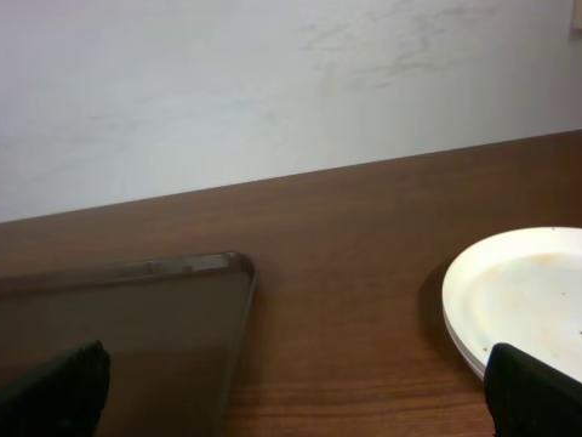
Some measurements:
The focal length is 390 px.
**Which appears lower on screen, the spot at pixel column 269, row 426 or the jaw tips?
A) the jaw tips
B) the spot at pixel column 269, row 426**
B) the spot at pixel column 269, row 426

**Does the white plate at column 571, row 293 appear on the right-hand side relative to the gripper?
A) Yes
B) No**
A) Yes

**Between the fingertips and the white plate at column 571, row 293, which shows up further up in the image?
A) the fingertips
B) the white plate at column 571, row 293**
B) the white plate at column 571, row 293

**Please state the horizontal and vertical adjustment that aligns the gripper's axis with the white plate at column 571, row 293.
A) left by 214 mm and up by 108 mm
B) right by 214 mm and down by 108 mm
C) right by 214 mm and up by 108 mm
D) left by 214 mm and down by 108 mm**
B) right by 214 mm and down by 108 mm

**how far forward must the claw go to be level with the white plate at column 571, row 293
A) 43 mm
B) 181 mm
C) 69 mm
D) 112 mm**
B) 181 mm

